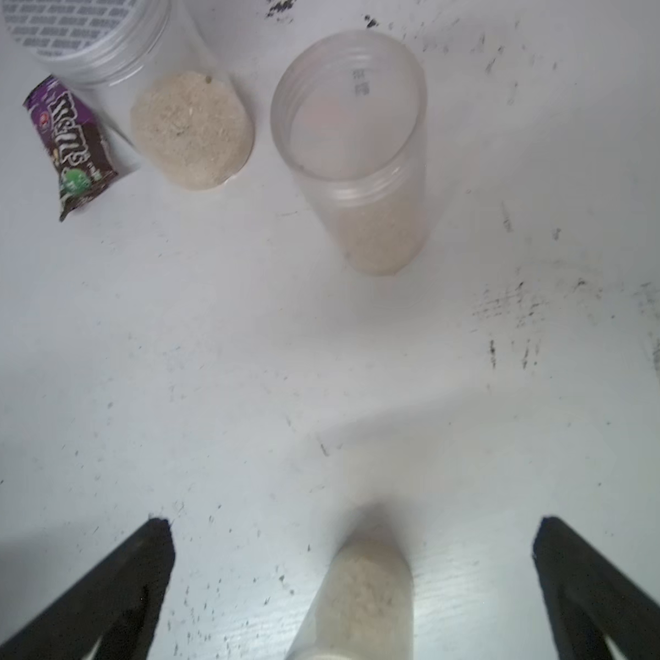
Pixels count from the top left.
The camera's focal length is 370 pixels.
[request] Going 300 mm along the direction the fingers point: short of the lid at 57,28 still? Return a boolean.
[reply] False
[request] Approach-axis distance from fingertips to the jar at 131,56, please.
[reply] 15.8 cm.
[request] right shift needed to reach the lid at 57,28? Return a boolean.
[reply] False
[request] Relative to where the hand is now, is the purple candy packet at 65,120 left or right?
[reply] Left.
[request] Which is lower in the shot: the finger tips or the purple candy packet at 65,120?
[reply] The finger tips.
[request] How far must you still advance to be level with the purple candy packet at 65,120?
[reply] 27.2 cm.
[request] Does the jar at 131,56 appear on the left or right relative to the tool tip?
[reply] Left.
